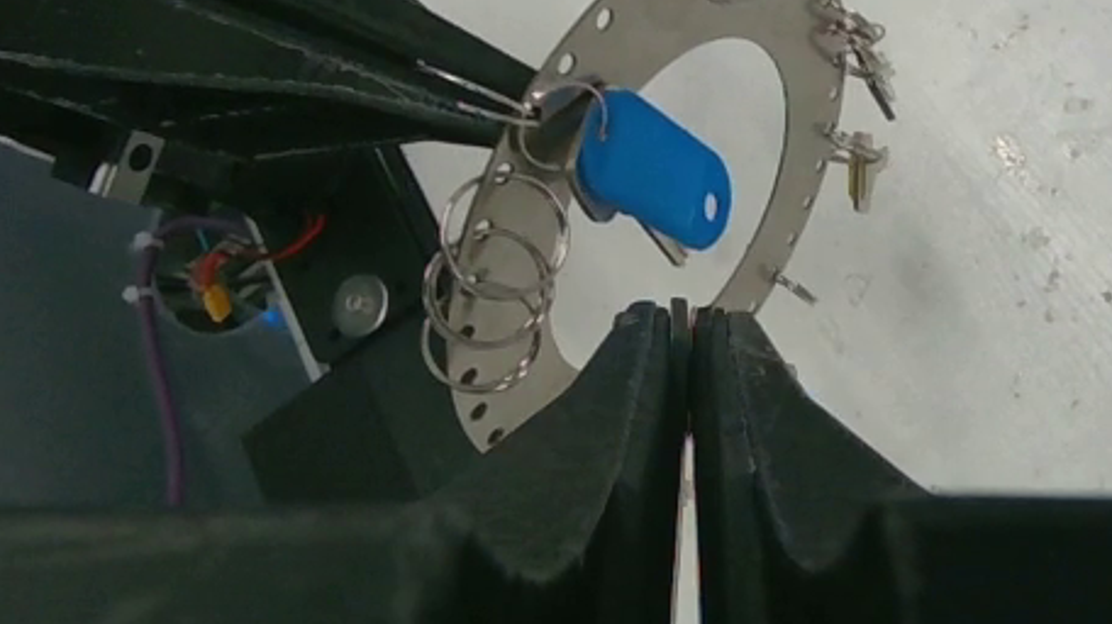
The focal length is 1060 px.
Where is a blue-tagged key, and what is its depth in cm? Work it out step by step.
Position in the image: (649, 171)
Edge pixels: (634, 216), (679, 125)
Size in the image = sqrt((679 - 634)^2 + (216 - 125)^2) = 102 px
Actual size ≈ 2.0 cm
Depth = focal length * actual size / size in the image = 1060 * 2.0 / 102 = 20.8 cm
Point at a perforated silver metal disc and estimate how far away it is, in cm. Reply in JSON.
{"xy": [654, 18], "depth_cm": 20.6}
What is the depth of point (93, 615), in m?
0.031
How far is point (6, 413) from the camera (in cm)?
54.8
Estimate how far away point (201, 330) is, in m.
0.518
